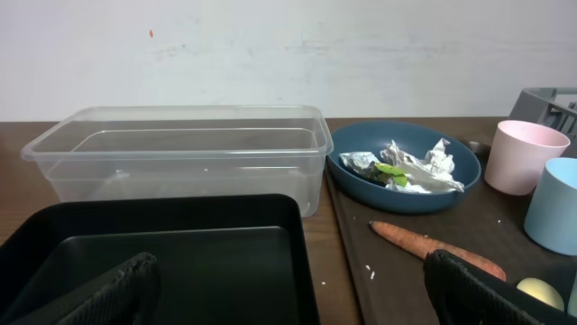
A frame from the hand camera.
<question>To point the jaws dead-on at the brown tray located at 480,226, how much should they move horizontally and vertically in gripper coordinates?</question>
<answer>Right: 22.6cm, down: 14.8cm</answer>
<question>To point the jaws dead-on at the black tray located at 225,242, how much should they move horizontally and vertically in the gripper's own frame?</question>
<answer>Left: 7.0cm, down: 14.6cm</answer>
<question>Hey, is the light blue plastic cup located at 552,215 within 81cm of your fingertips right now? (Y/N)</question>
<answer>Y</answer>
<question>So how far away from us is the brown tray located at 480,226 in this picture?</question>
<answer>Approximately 34.6cm</answer>
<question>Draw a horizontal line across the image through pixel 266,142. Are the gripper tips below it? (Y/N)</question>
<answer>Y</answer>
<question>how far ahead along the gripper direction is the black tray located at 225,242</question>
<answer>Approximately 17.8cm</answer>
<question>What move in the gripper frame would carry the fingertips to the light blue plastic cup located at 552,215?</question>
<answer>Right: 26.8cm, down: 10.6cm, forward: 17.3cm</answer>
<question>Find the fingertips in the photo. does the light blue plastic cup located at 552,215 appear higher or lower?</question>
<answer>Higher</answer>
